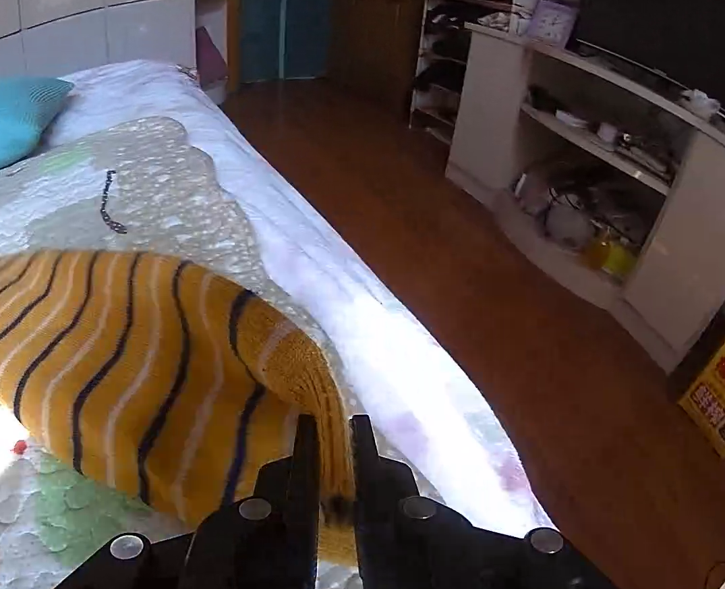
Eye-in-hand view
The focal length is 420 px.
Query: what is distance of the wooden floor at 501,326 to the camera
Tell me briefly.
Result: 107.8 centimeters, roughly.
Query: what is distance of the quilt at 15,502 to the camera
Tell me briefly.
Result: 13.8 centimeters, roughly.
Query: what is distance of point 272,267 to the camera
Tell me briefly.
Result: 28.5 centimeters, roughly.
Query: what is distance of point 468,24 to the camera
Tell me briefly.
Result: 129.0 centimeters, roughly.
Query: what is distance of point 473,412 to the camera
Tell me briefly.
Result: 24.1 centimeters, roughly.
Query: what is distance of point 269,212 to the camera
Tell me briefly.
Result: 32.5 centimeters, roughly.
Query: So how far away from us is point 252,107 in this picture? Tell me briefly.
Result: Close to 209.4 centimeters.
